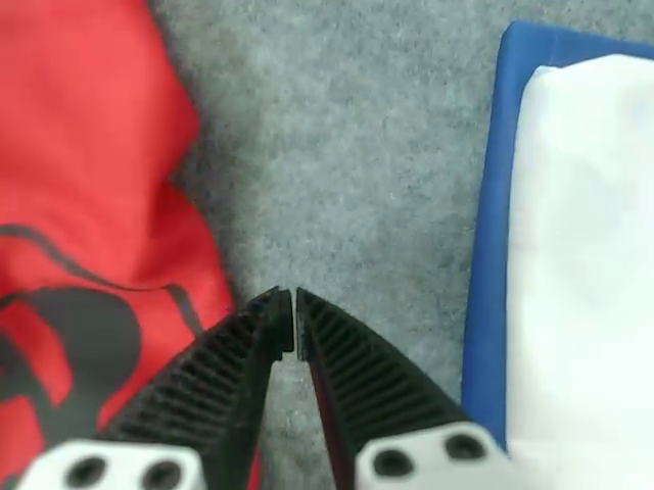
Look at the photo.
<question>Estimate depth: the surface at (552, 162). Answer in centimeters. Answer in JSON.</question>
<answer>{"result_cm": 13}</answer>
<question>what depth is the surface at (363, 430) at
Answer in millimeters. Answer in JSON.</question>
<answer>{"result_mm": 84}</answer>
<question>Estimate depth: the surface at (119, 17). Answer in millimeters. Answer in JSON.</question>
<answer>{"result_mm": 134}</answer>
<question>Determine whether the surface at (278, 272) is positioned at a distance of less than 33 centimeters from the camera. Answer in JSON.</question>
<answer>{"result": true}</answer>
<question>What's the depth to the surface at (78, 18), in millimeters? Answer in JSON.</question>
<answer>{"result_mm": 134}</answer>
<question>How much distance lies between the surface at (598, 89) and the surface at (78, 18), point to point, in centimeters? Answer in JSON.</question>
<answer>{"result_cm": 15}</answer>
